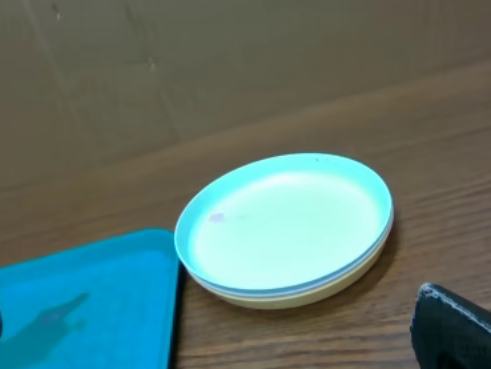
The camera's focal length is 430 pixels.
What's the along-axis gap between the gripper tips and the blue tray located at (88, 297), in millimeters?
234 mm more.
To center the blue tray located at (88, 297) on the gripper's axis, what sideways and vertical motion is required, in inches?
It's 4.3 in to the left and 8.7 in down.
